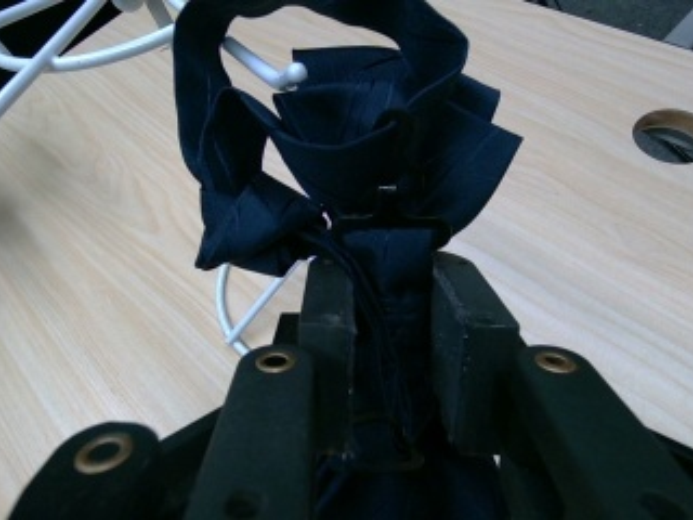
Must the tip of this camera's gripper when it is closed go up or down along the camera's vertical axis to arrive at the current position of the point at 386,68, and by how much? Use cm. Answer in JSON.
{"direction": "up", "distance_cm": 4.6}

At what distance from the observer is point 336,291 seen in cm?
8.2

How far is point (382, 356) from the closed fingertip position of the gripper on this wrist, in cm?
2.5

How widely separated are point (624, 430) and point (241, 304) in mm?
277

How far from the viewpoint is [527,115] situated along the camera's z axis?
344 mm

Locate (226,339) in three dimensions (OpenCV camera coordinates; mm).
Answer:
(-75, 49, 292)

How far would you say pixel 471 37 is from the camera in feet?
1.301

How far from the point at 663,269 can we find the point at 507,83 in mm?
180

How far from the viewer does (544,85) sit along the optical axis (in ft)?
1.164

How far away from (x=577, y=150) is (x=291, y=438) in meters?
0.327

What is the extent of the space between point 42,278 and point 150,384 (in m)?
0.142

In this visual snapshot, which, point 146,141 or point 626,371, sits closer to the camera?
point 626,371

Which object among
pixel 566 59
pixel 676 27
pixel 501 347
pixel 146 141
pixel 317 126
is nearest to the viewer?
pixel 501 347

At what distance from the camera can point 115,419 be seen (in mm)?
289

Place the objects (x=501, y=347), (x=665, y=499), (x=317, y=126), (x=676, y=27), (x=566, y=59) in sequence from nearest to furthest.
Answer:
1. (x=665, y=499)
2. (x=501, y=347)
3. (x=317, y=126)
4. (x=566, y=59)
5. (x=676, y=27)

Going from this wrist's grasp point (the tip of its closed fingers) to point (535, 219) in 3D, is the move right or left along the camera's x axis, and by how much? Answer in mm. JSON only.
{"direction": "right", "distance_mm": 113}

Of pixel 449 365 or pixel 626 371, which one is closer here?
pixel 449 365

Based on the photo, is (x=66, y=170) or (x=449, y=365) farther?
(x=66, y=170)

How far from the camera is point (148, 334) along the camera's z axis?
1.035 ft

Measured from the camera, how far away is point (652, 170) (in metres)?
0.303

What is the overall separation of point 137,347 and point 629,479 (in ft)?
1.034

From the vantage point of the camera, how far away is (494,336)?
0.070 m

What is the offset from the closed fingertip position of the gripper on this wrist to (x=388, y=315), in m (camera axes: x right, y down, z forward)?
(-0.001, 0.004, -0.023)

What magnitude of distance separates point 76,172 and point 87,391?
0.207 meters

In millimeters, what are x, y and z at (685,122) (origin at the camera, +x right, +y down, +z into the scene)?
(233, -95, 322)

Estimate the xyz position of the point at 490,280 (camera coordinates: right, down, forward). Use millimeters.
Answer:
(88, 13, 288)

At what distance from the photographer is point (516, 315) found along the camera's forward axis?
27.4 centimetres
